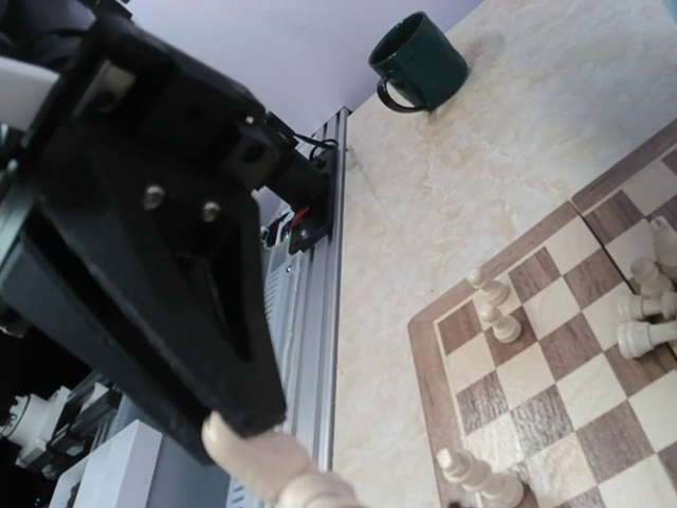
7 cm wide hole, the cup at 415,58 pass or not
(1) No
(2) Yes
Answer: (1) No
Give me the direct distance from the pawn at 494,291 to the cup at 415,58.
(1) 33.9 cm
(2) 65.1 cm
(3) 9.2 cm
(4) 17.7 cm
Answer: (1) 33.9 cm
